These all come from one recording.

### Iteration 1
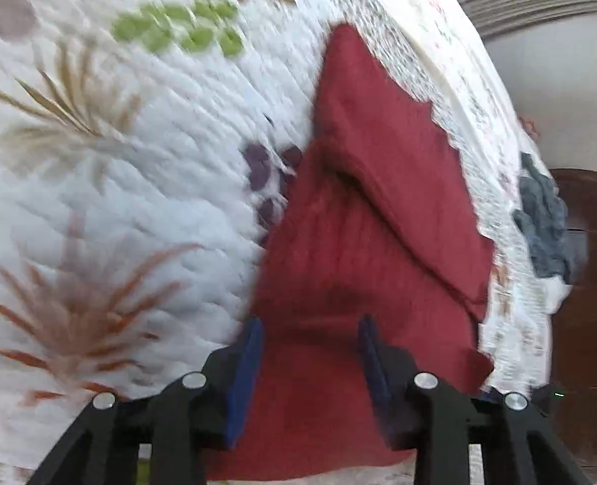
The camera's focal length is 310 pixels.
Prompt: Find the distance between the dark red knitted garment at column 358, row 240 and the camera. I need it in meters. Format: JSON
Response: {"result_m": 0.230}


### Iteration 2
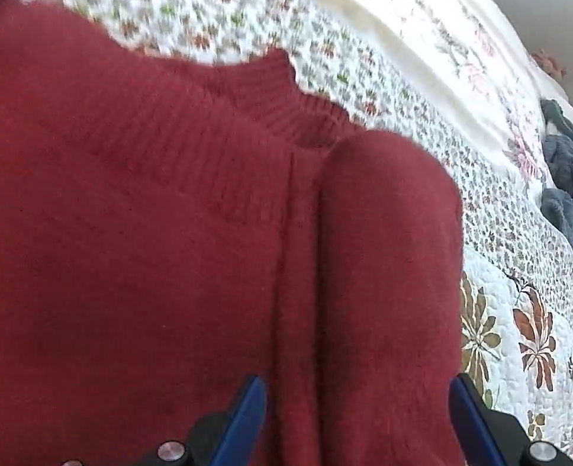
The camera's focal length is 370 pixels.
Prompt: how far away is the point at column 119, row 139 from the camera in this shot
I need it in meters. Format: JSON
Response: {"result_m": 0.148}

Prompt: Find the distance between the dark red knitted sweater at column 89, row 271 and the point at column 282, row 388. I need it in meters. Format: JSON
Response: {"result_m": 0.092}

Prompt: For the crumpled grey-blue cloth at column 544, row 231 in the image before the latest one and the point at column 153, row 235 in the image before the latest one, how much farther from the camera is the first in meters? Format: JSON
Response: {"result_m": 0.831}

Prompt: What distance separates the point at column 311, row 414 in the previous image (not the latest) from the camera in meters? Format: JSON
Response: {"result_m": 0.175}

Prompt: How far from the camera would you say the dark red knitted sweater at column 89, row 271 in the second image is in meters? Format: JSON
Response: {"result_m": 0.119}

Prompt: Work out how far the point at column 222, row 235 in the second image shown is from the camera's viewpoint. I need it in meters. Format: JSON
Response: {"result_m": 0.161}

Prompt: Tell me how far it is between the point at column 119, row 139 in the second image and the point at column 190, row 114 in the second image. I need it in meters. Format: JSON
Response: {"result_m": 0.043}

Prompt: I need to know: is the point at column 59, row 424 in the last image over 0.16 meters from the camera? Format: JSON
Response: {"result": false}

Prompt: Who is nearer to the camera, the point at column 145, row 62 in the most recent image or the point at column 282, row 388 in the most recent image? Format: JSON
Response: {"result": "point at column 282, row 388 in the most recent image"}

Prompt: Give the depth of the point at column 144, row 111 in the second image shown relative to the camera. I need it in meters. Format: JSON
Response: {"result_m": 0.161}

